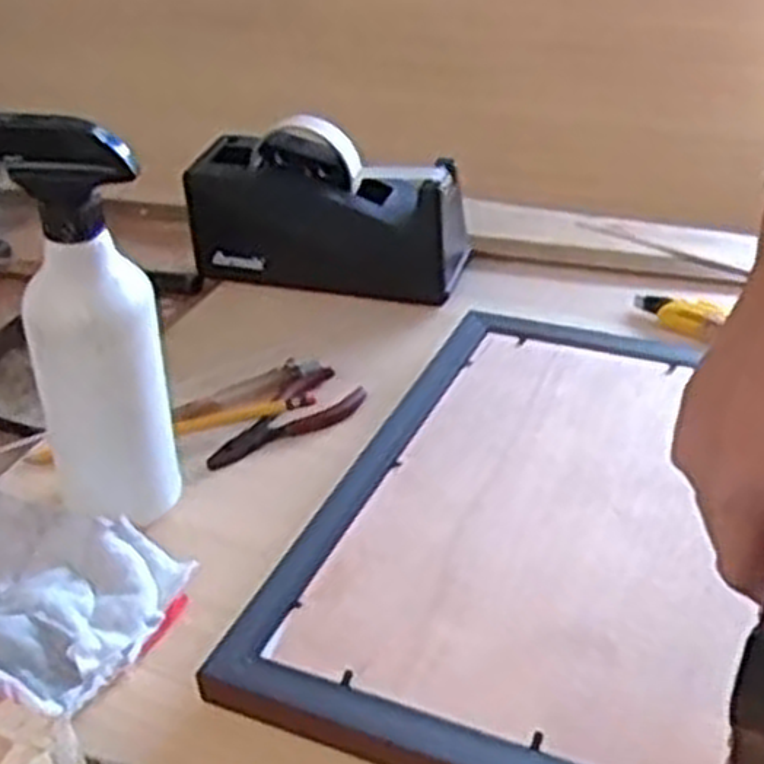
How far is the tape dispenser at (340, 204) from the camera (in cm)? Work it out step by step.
Edge pixels: (182, 184), (466, 219)
Real size ~ 21.5 cm
Apparent size = sqrt((466 - 182)**2 + (219 - 184)**2) = 286 px
Focal length ~ 1120 px
Distance = focal length * real size / apparent size = 1120 * 21.5 / 286 = 84.2 cm
